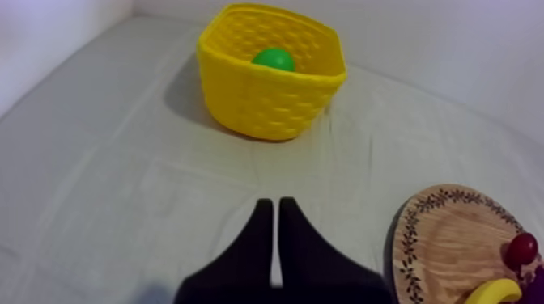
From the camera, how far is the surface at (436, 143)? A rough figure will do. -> Approx. 52 cm
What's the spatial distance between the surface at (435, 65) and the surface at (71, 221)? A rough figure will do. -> Approx. 73 cm
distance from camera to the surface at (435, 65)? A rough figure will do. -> Approx. 62 cm
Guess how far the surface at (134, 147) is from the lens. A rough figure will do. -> Approx. 38 cm
